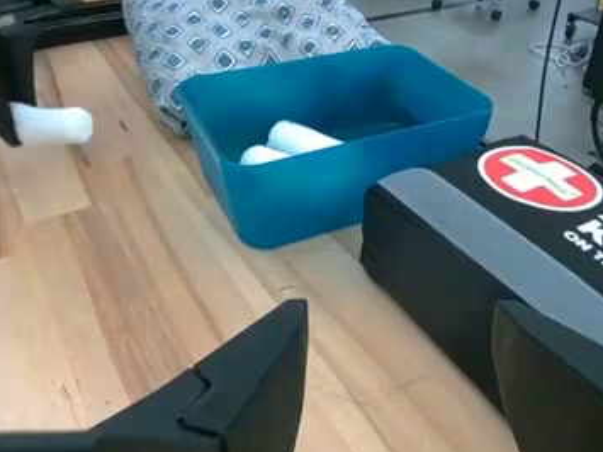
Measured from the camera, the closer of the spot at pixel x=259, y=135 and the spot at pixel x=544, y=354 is the spot at pixel x=544, y=354.
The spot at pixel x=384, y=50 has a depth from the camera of 0.432 m.
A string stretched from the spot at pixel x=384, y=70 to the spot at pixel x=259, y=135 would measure 0.114 m.
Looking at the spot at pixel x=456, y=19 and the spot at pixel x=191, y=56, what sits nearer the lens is the spot at pixel x=191, y=56.
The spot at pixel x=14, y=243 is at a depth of 0.357 m.
